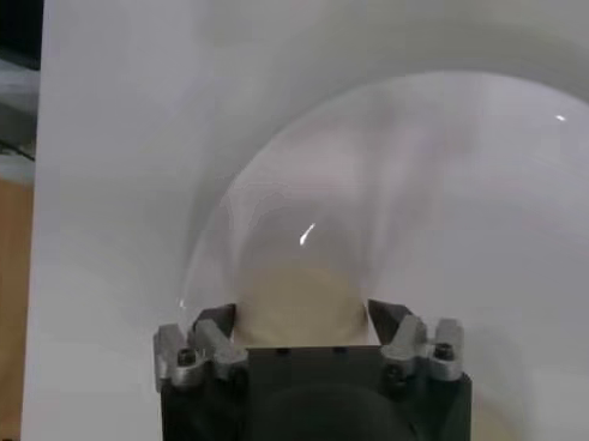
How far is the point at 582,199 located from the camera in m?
0.24

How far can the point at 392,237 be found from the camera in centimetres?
24.9

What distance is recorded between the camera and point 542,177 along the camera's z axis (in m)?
0.24

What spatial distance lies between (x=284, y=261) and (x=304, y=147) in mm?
71

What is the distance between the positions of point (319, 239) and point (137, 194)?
0.12 m

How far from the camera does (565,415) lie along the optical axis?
0.793 ft

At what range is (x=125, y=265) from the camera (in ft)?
0.86

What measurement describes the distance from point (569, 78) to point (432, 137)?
10.2 centimetres

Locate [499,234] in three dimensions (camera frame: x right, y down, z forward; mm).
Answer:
(128, 9, 246)

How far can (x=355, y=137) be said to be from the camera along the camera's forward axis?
23.7 cm

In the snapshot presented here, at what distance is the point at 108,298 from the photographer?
0.26m

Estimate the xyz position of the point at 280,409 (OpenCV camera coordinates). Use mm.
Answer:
(-5, 60, 124)

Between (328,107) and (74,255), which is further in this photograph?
(74,255)

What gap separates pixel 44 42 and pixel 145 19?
0.232ft

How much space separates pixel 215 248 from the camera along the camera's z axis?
0.23 m

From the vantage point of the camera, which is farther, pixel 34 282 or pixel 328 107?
pixel 34 282
